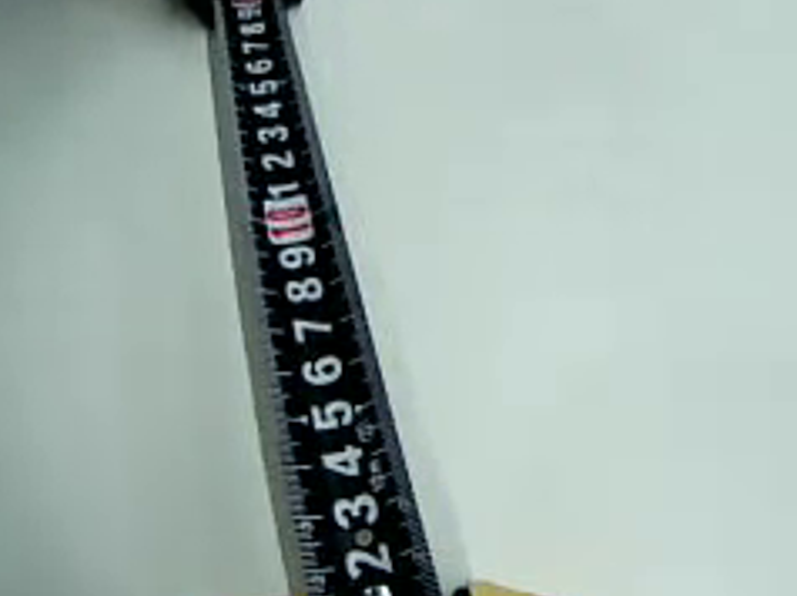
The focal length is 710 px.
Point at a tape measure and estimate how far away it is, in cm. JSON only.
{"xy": [346, 503], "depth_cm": 12.7}
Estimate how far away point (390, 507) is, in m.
0.125
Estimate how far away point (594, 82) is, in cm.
20.3
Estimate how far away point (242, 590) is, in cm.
12.8
